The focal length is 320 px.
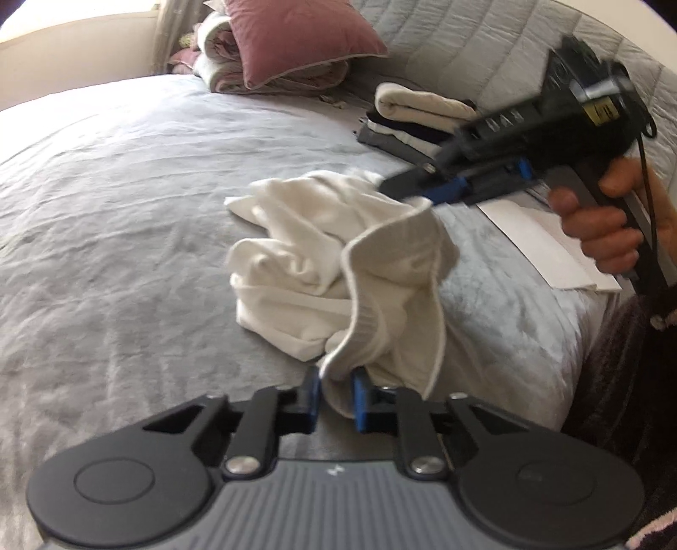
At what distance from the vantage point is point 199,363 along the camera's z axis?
16.0cm

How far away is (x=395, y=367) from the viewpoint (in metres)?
0.165

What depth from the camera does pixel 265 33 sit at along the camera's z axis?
0.610 metres

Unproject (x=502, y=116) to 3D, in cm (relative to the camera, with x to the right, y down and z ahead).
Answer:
(8.4, -9.1, 12.4)

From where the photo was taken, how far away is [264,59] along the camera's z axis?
0.654 metres

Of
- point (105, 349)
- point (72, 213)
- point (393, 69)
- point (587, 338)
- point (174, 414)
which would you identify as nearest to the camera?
point (174, 414)

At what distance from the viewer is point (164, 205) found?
0.851 feet

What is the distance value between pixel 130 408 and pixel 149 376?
2.2 cm

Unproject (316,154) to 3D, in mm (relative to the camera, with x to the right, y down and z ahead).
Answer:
(-30, -225, 461)

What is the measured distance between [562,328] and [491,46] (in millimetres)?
846

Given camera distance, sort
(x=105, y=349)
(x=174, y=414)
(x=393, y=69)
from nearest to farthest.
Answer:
(x=174, y=414), (x=105, y=349), (x=393, y=69)

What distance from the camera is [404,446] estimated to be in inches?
2.61

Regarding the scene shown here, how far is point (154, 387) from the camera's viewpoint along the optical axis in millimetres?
140

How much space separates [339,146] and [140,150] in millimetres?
334

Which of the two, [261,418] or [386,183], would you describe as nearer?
[261,418]

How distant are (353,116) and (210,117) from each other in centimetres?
41.1

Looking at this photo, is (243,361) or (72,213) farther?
(72,213)

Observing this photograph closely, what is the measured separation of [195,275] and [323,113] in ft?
2.243

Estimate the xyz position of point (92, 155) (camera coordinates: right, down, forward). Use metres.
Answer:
(-0.345, -0.202, 0.315)

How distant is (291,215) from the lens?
0.182 m

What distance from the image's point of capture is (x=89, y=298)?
16.3cm

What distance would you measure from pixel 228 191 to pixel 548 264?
1.410 ft

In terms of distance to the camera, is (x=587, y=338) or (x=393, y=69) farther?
(x=393, y=69)
